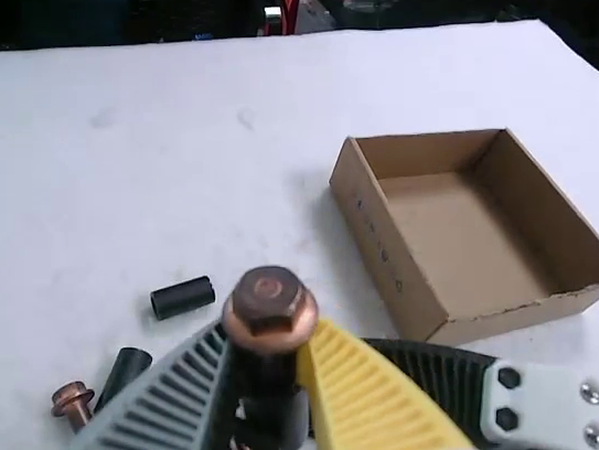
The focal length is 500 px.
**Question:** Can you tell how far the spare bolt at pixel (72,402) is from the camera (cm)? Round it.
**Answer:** 27 cm.

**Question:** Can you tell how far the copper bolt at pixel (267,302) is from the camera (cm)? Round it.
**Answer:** 11 cm.

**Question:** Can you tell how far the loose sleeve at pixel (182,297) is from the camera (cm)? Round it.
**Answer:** 32 cm.

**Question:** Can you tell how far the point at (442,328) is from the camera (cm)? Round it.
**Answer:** 31 cm.

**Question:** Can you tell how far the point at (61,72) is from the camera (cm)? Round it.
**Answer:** 48 cm.

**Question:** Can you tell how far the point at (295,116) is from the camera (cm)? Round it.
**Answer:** 49 cm.

